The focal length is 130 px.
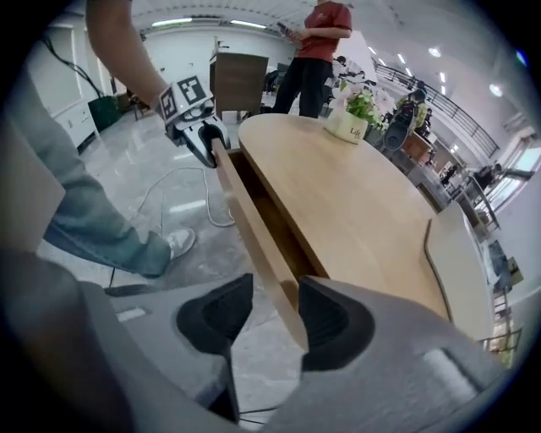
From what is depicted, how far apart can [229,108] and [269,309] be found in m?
1.625

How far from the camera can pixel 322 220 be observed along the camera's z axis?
5.12 inches

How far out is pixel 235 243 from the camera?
56.8 cm

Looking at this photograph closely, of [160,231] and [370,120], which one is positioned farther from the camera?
[160,231]

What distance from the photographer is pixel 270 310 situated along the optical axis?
0.439 m

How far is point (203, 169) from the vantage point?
2.653ft

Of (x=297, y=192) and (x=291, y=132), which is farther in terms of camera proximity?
(x=291, y=132)

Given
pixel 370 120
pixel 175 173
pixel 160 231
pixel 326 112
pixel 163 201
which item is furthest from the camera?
pixel 326 112

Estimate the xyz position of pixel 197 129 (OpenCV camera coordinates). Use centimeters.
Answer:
(-16.1, -17.6, 22.0)

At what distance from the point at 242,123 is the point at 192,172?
0.725 m

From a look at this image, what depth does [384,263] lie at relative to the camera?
4.41 inches

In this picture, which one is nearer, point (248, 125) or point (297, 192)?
point (297, 192)

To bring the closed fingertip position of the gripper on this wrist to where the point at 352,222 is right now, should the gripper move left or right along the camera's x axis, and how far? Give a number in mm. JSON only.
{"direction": "right", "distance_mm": 100}

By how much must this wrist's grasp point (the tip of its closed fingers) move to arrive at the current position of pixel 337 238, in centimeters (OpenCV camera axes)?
(7.2, -2.6, 1.3)

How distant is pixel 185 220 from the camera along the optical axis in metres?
0.580

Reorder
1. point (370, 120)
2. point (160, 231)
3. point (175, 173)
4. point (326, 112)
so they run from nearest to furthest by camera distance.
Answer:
1. point (370, 120)
2. point (160, 231)
3. point (175, 173)
4. point (326, 112)

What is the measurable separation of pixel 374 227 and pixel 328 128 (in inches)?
13.20

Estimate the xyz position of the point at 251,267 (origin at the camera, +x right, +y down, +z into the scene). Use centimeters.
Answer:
(-9.3, 23.7, 51.9)

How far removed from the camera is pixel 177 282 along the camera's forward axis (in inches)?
16.44

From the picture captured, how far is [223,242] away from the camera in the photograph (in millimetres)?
559

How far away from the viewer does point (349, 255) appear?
4.38 inches

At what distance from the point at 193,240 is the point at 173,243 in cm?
8.7

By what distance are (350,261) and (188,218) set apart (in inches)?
27.70

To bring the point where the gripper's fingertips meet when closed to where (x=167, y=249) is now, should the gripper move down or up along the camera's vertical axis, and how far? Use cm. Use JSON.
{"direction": "down", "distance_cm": 9.8}

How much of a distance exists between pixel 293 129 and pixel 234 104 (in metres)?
1.257

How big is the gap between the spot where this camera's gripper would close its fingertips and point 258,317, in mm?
477

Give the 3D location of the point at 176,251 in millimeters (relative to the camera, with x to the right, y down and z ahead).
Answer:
(-415, 167, 458)
